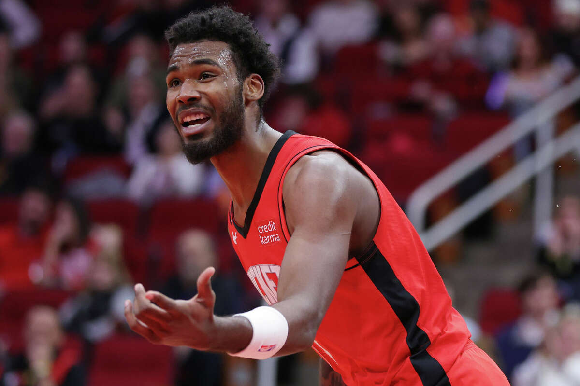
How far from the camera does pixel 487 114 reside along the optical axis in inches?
731

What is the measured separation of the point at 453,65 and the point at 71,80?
16.1 feet

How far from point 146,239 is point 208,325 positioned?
44.8 feet

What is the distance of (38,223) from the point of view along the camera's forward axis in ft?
60.3

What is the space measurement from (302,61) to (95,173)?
297 centimetres

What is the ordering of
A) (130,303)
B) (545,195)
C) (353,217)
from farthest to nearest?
1. (545,195)
2. (353,217)
3. (130,303)

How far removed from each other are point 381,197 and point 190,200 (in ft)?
38.3

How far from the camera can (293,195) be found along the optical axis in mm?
5594

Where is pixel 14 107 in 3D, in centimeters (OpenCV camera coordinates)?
(-358, -111, 2170)

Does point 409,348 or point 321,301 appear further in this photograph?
point 409,348

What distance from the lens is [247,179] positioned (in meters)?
6.29

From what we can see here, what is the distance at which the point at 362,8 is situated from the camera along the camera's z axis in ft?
73.0

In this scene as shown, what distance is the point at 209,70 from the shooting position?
234 inches

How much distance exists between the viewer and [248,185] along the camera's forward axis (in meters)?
6.30

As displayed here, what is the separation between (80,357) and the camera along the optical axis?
566 inches

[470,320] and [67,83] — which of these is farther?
[67,83]

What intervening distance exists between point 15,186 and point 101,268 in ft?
15.6

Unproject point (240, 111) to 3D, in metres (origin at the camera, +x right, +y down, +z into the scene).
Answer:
(-0.18, -0.30, 6.09)

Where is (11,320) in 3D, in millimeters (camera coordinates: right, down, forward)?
(-2705, 1243, 16234)

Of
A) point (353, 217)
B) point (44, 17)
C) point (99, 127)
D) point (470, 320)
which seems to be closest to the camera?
point (353, 217)

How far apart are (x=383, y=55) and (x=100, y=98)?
3771 mm

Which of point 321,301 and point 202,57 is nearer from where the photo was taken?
point 321,301

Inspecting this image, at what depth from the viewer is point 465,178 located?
1664cm
